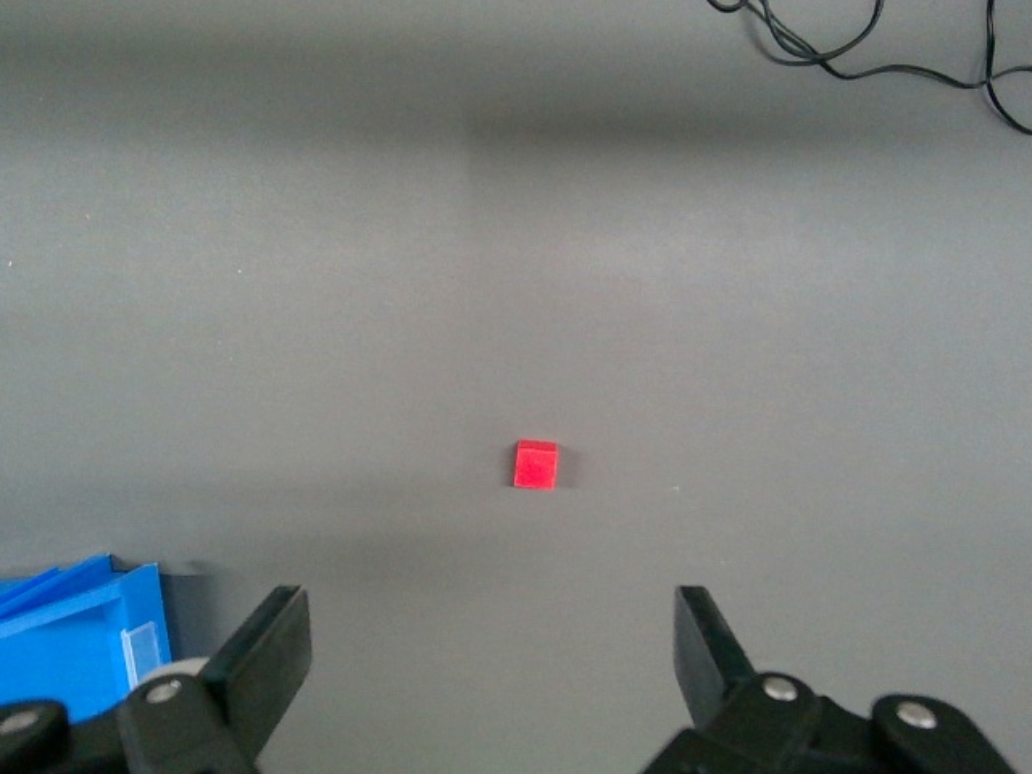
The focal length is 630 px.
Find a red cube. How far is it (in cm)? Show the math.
Pixel: (536, 455)
Opposite edges: (534, 487), (538, 441)
Span in the image = sqrt((538 - 534)^2 + (487 - 441)^2) = 46 px
True span ≈ 4.4 cm
Depth = focal length * true span / span in the image = 630 * 4.4 / 46 = 60.3 cm
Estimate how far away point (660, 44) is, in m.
0.546
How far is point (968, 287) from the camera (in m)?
0.566
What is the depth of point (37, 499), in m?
0.608
